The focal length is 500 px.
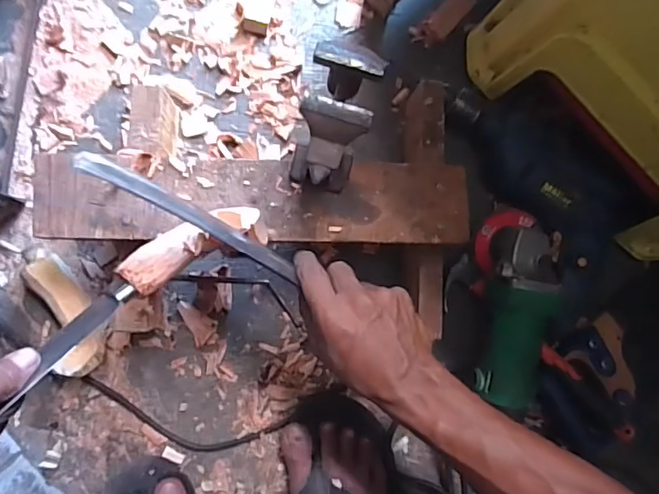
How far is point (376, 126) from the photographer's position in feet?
2.045

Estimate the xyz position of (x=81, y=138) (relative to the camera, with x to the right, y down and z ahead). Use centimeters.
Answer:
(-28.1, -12.2, 56.7)

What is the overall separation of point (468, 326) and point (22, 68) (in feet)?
1.907

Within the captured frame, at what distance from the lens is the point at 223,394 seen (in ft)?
1.861

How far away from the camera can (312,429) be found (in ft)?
1.830

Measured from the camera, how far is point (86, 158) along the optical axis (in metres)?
0.356

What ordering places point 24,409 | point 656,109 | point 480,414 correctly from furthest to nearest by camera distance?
point 24,409
point 656,109
point 480,414

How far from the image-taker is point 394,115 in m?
0.616

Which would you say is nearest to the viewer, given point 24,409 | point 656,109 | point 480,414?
point 480,414

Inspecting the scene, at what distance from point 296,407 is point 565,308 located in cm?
33.1

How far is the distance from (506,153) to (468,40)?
0.500ft

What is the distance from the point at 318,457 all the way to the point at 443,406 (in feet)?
0.724

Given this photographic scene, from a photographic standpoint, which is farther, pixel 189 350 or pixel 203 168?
pixel 189 350

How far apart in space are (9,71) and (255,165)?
1.043 feet

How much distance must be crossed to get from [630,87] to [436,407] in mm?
344

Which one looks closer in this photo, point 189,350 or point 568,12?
point 568,12

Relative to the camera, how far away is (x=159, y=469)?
1.773 feet

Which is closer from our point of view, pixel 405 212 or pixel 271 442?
pixel 405 212

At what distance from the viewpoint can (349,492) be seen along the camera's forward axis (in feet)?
1.761

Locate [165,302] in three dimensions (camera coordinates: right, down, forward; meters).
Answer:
(-0.184, 0.062, 0.563)

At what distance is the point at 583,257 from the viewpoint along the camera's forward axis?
564 mm

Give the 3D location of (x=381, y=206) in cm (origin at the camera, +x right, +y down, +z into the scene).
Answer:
(5.1, -4.0, 49.0)

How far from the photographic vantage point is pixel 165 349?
562 millimetres
